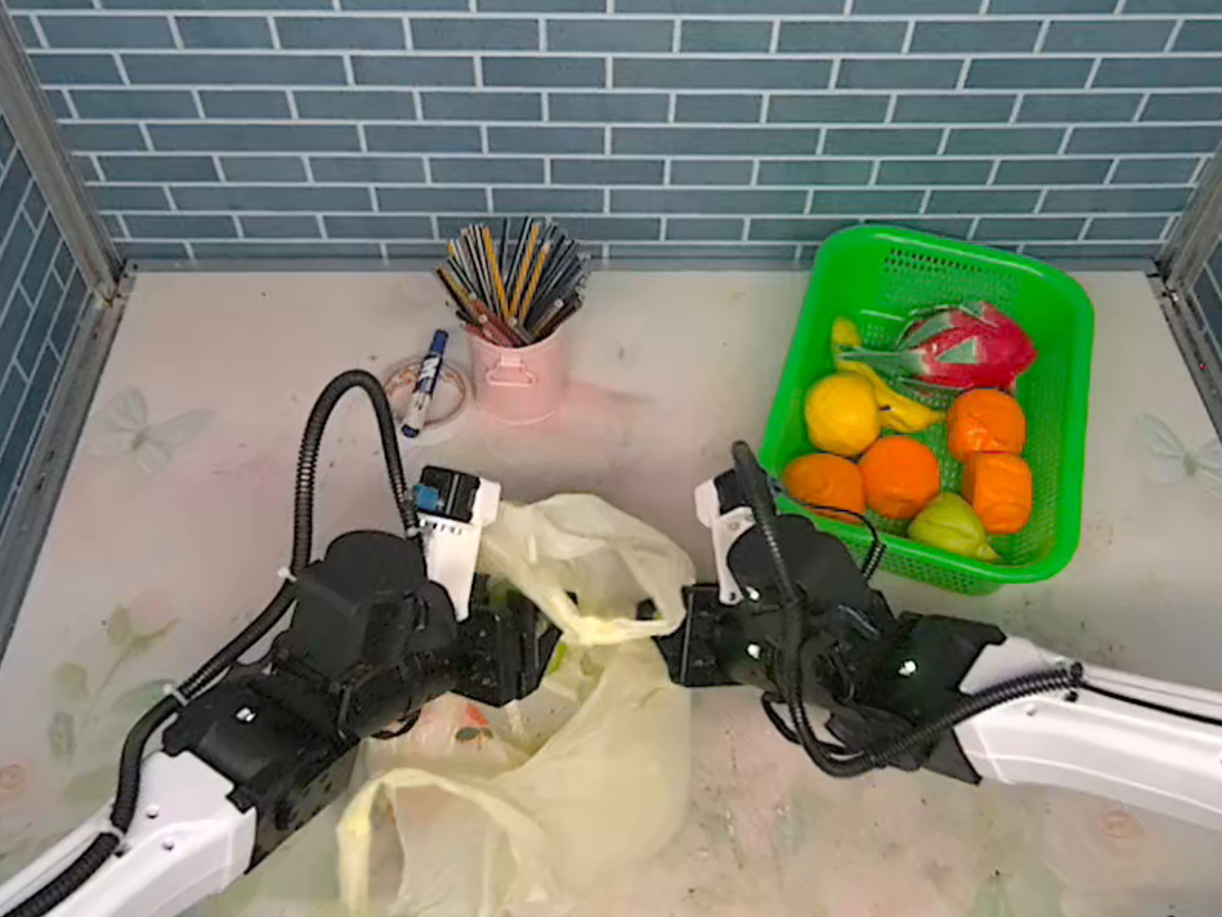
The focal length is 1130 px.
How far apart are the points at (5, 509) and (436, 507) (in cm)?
60.2
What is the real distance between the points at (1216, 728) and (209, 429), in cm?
89.5
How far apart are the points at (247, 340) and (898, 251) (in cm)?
67.5
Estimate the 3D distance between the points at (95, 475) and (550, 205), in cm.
52.6
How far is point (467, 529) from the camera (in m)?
0.724
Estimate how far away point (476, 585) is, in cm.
71.6
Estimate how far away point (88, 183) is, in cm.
117.9
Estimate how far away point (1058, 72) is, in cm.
108.5
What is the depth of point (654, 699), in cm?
78.1
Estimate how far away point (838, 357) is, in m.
1.110
